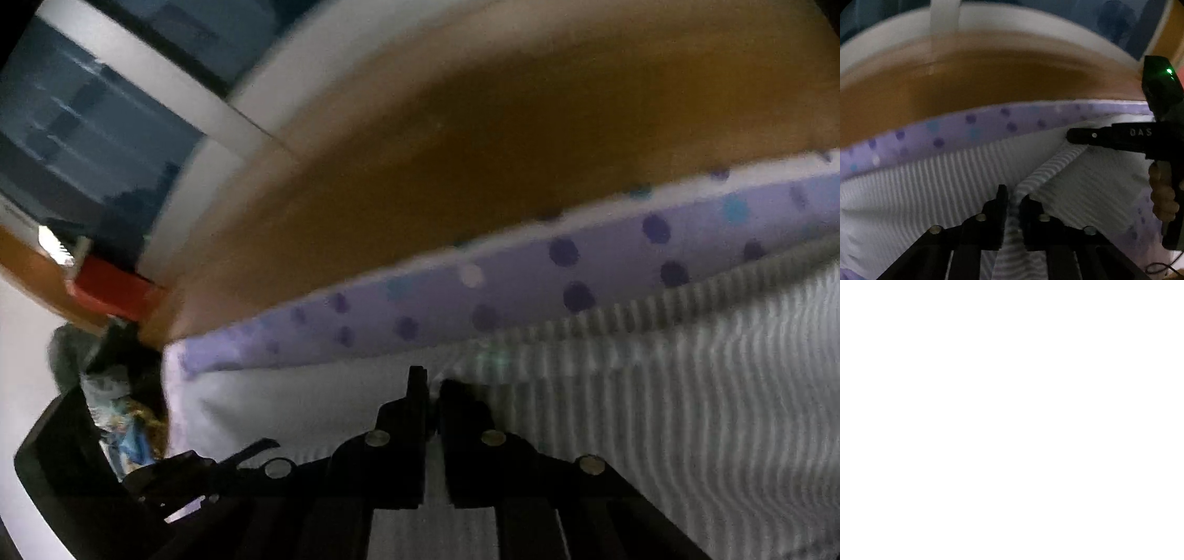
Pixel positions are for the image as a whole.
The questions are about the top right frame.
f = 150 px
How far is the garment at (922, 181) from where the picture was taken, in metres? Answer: Approximately 0.116 m.
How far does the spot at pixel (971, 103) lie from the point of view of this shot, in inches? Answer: It's about 6.6 in away.
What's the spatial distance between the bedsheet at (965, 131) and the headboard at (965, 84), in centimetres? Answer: approx 5.2 cm
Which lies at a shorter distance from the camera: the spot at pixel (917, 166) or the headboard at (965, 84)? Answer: Looks like the spot at pixel (917, 166).
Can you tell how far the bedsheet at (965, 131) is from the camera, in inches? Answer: I'd say 6.1 in.
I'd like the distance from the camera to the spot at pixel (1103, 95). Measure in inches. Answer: Depth: 10.3 in.
